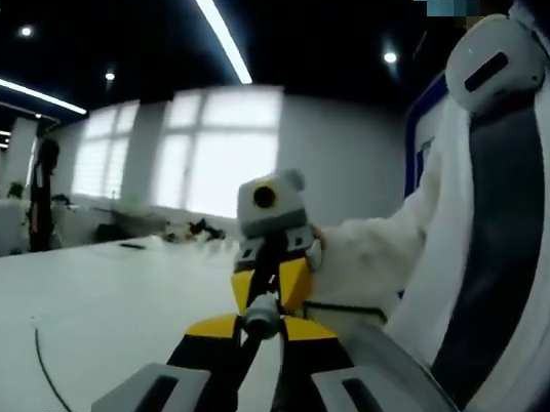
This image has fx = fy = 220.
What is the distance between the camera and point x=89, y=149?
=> It's about 2746 mm away.
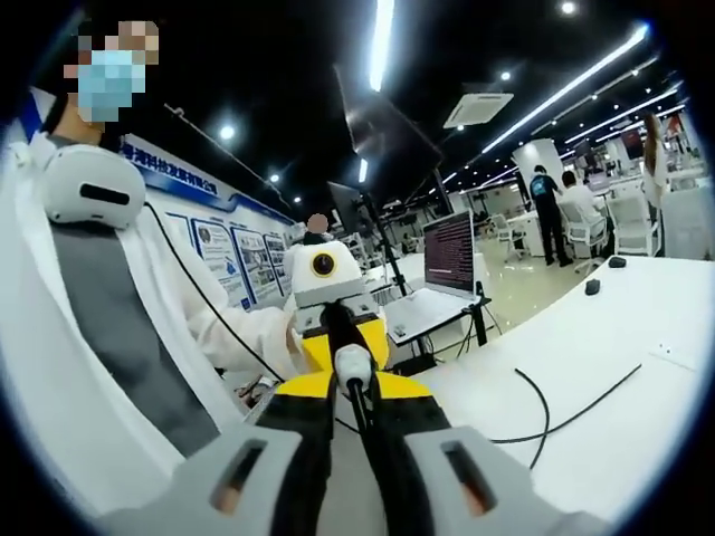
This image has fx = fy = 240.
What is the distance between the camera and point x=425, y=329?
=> It's about 551 mm away.
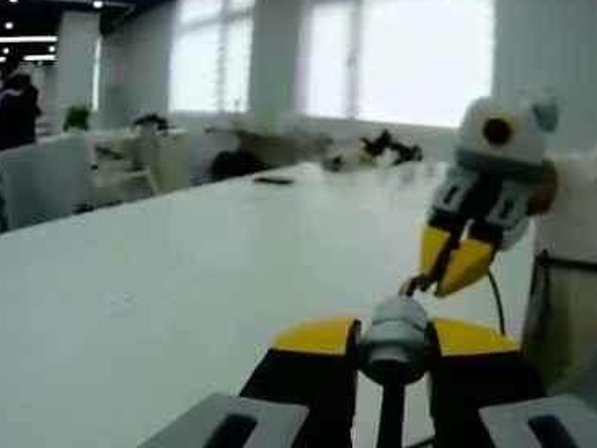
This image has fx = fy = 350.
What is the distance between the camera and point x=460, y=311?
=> It's about 542 mm away.
